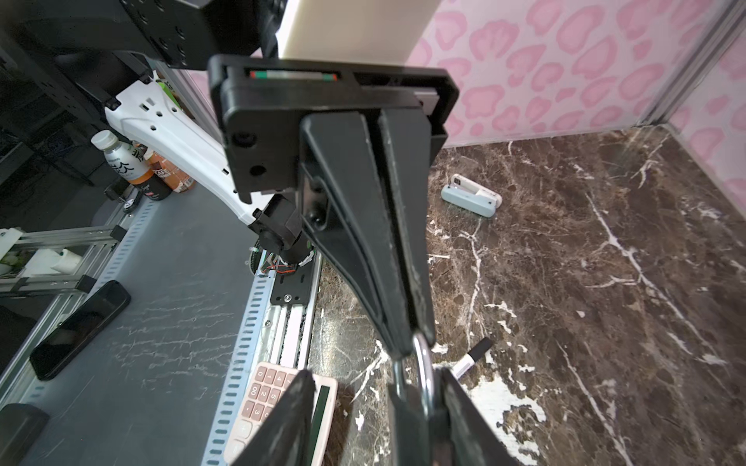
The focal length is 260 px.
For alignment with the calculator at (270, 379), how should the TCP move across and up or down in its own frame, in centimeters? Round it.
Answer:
15 to the left, then 27 down
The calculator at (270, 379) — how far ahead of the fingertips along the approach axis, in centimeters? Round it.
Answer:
19
